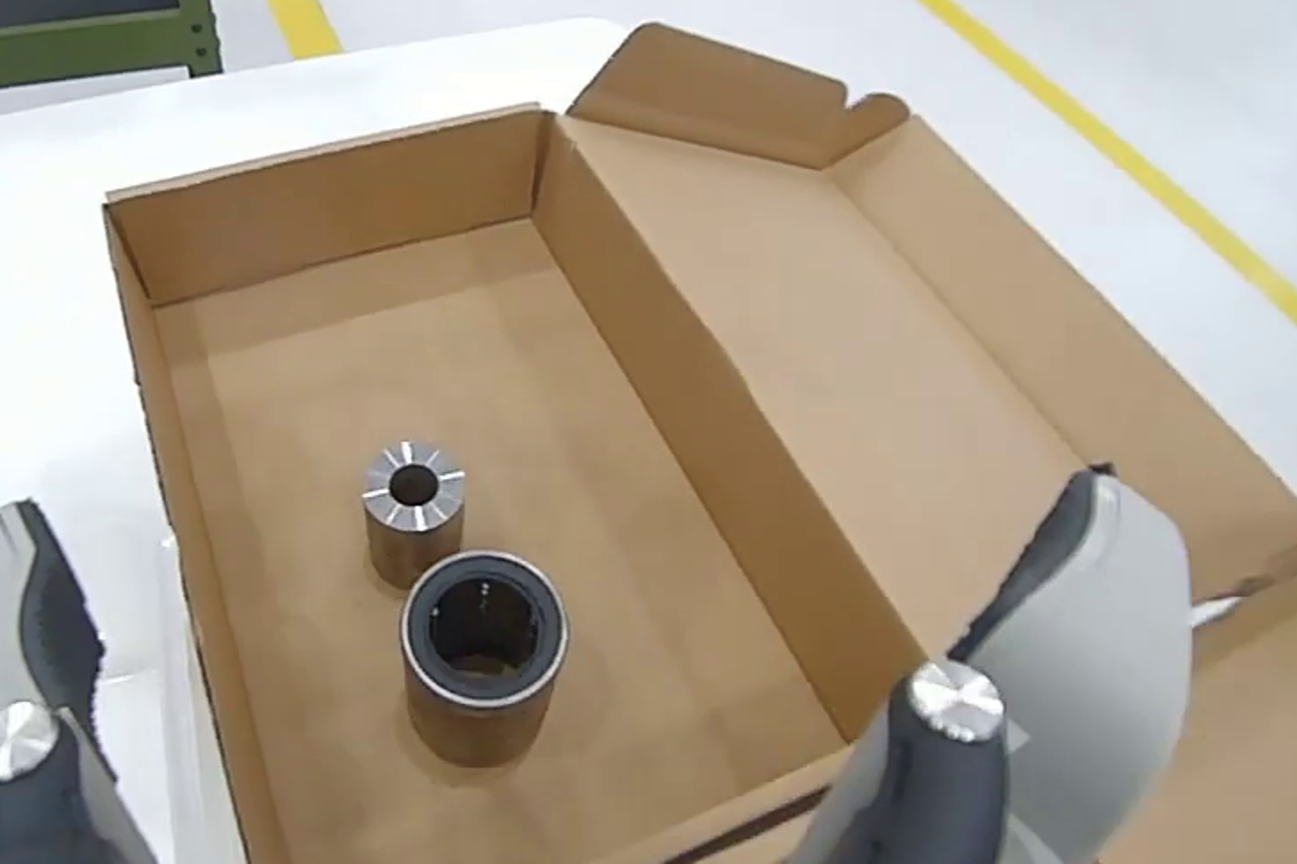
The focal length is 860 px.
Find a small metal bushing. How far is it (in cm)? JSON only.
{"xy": [412, 492], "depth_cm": 31.7}
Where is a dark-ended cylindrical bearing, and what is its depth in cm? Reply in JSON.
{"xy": [483, 629], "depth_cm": 28.8}
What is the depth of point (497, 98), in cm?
51.8
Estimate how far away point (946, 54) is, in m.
1.661
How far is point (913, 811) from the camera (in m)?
0.075
